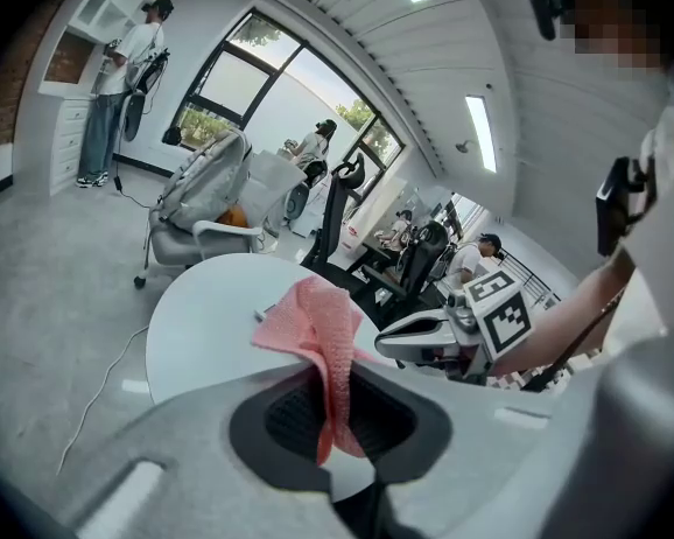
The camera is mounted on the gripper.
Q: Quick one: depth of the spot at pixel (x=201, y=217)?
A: 1.8 feet
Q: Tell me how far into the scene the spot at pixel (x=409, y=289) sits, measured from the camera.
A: 3.2 feet
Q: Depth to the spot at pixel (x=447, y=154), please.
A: 9.5 feet
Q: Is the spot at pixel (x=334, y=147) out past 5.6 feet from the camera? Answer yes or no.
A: Yes
